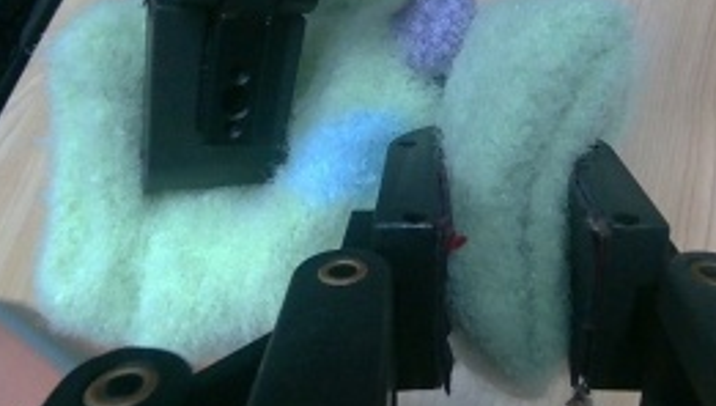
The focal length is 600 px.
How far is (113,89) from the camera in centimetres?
11.0

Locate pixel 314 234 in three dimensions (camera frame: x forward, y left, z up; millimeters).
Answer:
(96, 6, -5)

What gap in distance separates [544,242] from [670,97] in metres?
0.167

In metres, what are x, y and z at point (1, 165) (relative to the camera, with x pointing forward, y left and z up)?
(0.438, 0.239, 0.026)

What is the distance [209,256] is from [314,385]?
63 millimetres

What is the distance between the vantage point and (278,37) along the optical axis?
9.8 centimetres

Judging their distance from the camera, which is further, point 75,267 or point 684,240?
point 684,240

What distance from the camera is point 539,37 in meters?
0.084

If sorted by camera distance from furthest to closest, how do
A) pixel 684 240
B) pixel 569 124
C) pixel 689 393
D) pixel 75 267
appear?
1. pixel 684 240
2. pixel 75 267
3. pixel 569 124
4. pixel 689 393

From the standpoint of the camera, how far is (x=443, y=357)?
78mm

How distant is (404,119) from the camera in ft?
0.327

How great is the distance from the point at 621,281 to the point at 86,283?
0.293 feet

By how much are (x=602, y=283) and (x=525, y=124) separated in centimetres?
2.5

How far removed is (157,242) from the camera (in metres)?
0.116

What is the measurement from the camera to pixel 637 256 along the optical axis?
0.068 metres

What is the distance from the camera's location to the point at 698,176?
0.661 ft

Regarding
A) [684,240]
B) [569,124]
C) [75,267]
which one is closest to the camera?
[569,124]

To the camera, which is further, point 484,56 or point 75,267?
point 75,267

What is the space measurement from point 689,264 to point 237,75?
0.074m

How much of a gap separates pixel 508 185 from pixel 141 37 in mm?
70

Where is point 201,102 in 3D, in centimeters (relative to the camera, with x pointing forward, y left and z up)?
(10.3, 2.6, 1.7)

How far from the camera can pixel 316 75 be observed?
10.3 cm

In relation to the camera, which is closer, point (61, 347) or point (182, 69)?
point (182, 69)
